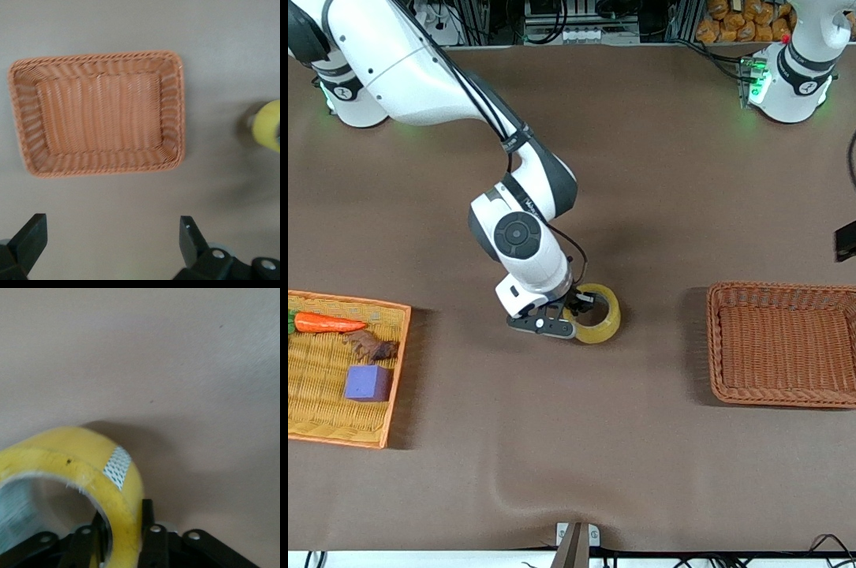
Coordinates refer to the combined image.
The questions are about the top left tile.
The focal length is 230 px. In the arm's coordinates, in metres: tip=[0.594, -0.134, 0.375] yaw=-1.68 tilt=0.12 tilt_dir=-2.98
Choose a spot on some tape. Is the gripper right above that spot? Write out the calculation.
Tape: at (272, 125)
Where the gripper would land: (117, 136)
Offset right in the picture: about 0.323 m
Offset up in the picture: about 0.028 m
Picture right, in the arm's axes = (cos(yaw), sin(yaw)) = (cos(-1.68), sin(-1.68)) = (-0.109, -0.994)
Picture up, in the arm's axes = (-sin(yaw), cos(yaw)) = (0.994, -0.109)
Move = offset right * picture right + offset up * picture up = 0.323 * (-0.109, -0.994) + 0.028 * (0.994, -0.109) = (-0.007, -0.324) m
Goal = tip + move = (0.594, -0.134) + (-0.007, -0.324) = (0.587, -0.458) m
Distance to move = sqrt((-0.007)^2 + (-0.324)^2) = 0.324 m
Lined up (within 0.02 m)? 0.324 >= 0.02, so no
